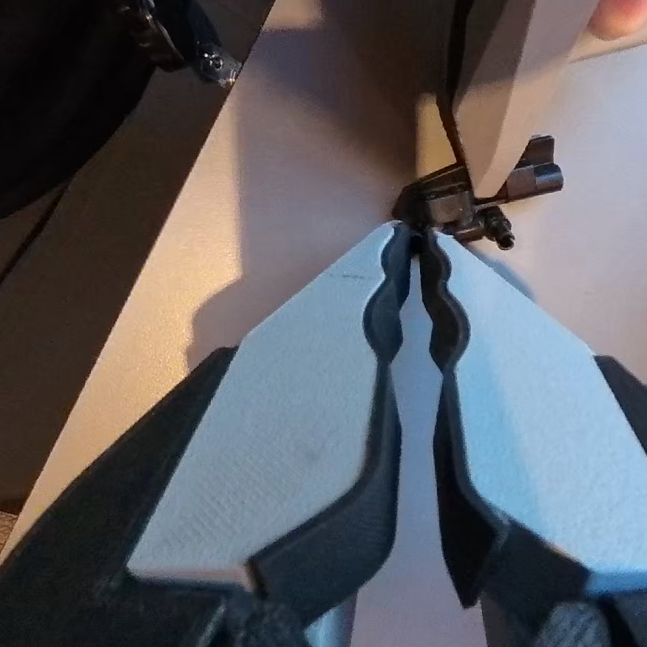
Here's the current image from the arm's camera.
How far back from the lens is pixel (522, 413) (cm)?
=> Around 8.2 cm.
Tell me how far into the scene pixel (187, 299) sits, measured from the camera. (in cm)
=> That's 16.5 cm.
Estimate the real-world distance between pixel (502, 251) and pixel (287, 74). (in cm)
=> The distance is about 7.5 cm.
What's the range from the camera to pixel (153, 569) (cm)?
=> Pixel (153, 569) sits about 6.9 cm away.
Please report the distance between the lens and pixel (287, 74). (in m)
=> Around 0.156 m.
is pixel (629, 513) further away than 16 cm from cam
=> no
